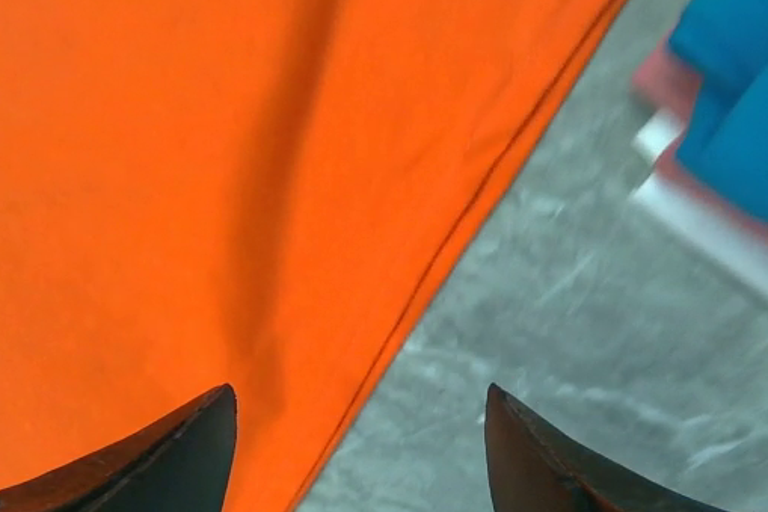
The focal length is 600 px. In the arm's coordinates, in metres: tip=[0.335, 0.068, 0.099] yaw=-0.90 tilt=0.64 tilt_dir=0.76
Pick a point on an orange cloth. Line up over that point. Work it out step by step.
Orange cloth: pixel (171, 183)
Going straight down, the gripper lands at: (381, 322)
Gap right in the image ≈ -0.079 m
Gap up in the image ≈ 0.053 m
Image right, in the arm's axes = (cos(yaw), sin(yaw)) = (cos(-0.90), sin(-0.90)) = (0.622, -0.783)
Image up, in the arm's axes = (-sin(yaw), cos(yaw)) = (0.783, 0.622)
Move = gap right × image right + gap up × image up = -0.079 × (0.622, -0.783) + 0.053 × (0.783, 0.622) = (-0.008, 0.095) m
New position = tip + move = (0.335, 0.068) + (-0.008, 0.095) = (0.327, 0.163) m
Length of the move = √((-0.008)² + 0.095²) = 0.095 m
Lined up to begin with (within 0.02 m)? 0.095 ≥ 0.02, so no
